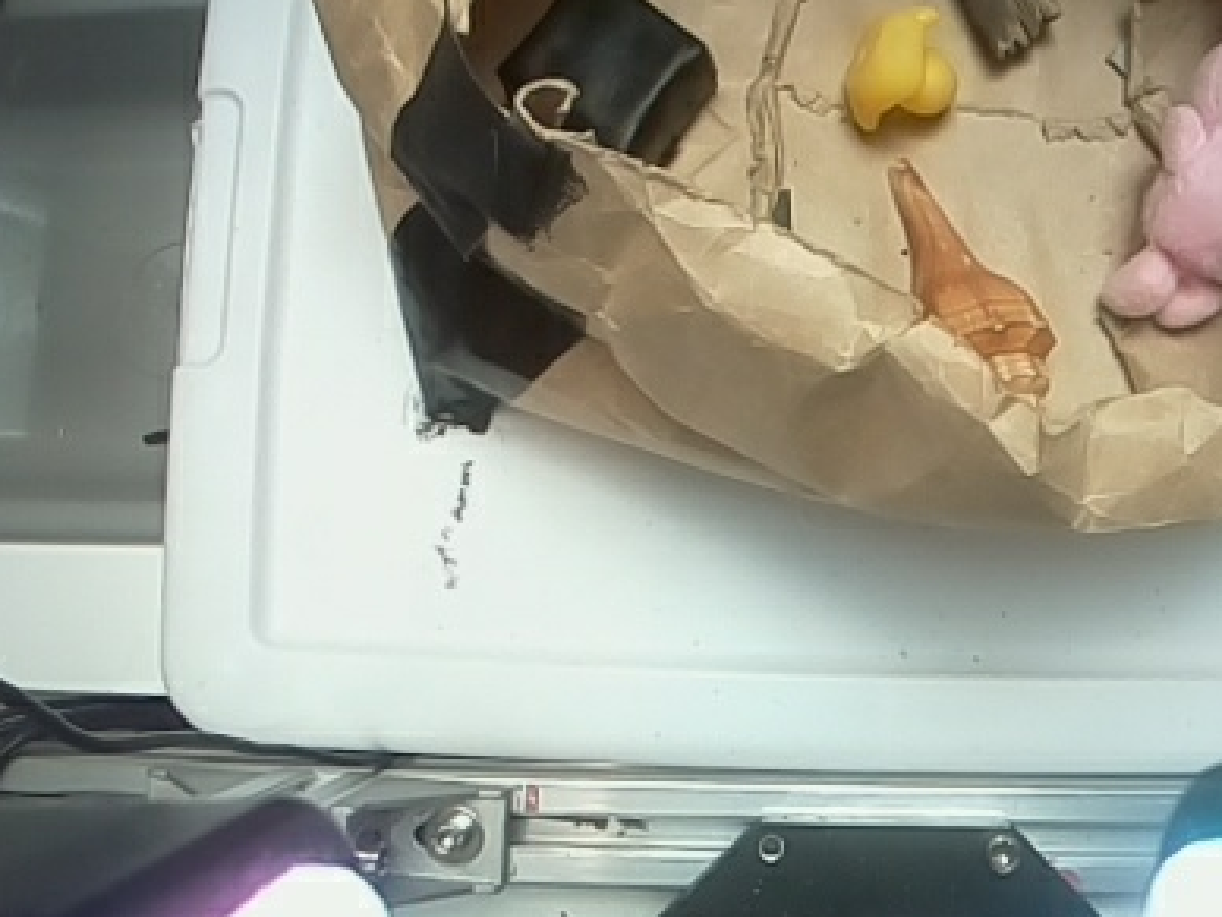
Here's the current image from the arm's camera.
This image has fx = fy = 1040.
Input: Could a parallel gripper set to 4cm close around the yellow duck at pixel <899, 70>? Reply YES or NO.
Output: YES.
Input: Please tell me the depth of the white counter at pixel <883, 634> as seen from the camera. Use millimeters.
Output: 286mm.
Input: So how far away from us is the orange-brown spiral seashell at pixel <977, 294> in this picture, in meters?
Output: 0.275m.
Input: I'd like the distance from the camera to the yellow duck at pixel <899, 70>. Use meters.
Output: 0.281m.
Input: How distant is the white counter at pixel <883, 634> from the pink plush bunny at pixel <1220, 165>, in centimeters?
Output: 15.0cm.
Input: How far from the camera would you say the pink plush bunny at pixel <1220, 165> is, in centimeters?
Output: 25.8cm.
